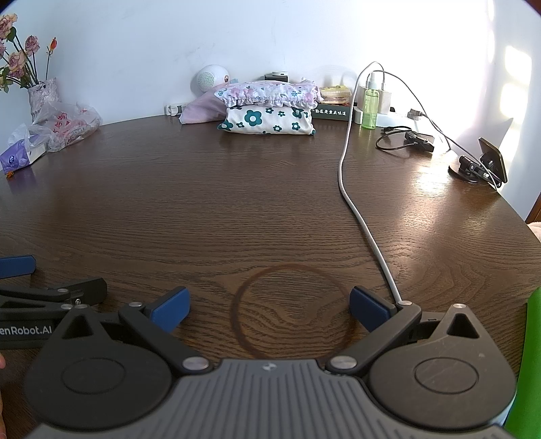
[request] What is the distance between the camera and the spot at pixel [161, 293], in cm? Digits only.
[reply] 16.0
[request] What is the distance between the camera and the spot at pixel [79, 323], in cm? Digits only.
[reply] 6.7
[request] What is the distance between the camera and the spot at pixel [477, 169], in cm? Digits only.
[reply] 30.2
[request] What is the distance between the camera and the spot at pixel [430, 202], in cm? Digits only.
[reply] 25.3
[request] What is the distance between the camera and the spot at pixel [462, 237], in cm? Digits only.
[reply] 20.4
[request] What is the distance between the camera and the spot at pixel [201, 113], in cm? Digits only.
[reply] 50.9
